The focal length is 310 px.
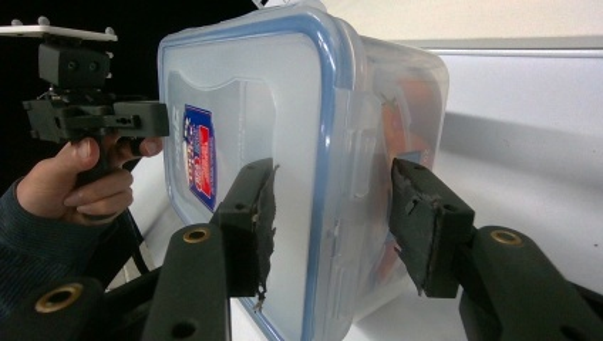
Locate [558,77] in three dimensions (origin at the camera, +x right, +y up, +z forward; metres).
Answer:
(0.147, 0.053, 0.175)

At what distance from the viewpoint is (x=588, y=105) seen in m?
0.16

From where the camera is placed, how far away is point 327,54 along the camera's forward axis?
3.02 inches

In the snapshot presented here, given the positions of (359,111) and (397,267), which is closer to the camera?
(359,111)

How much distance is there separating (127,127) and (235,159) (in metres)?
0.11

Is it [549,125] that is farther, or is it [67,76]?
[67,76]

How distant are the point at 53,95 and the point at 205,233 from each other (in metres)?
0.26

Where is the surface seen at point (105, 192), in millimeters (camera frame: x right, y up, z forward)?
(-172, -20, 272)

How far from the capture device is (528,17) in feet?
0.63

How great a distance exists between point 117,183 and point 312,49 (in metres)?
0.26

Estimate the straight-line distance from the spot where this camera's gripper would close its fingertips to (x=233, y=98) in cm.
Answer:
6.4

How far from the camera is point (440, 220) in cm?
7.2

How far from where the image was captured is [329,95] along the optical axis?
0.253ft

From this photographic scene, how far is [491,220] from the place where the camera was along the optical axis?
0.16 meters

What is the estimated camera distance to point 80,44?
0.833 feet

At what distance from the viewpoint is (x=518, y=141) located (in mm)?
170

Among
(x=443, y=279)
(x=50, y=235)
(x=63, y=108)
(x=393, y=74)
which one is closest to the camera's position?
(x=443, y=279)

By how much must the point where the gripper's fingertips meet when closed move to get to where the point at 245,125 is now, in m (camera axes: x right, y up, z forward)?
(-0.033, 0.026, 0.022)

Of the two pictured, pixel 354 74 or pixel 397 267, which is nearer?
pixel 354 74

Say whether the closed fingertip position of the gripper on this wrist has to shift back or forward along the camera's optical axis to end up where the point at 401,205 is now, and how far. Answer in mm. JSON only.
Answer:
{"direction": "back", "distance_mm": 20}

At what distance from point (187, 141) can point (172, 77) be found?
4.9 centimetres

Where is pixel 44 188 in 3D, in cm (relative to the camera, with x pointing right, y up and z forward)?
(-21.2, -1.5, 25.4)

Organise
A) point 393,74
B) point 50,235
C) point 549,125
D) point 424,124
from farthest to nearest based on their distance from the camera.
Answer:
point 50,235 → point 549,125 → point 424,124 → point 393,74

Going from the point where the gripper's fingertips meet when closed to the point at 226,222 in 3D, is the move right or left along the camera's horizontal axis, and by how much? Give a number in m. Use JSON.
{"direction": "left", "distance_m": 0.026}

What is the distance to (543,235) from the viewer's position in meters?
0.14

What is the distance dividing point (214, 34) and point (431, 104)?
11.0 centimetres

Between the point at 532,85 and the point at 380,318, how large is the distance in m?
0.16
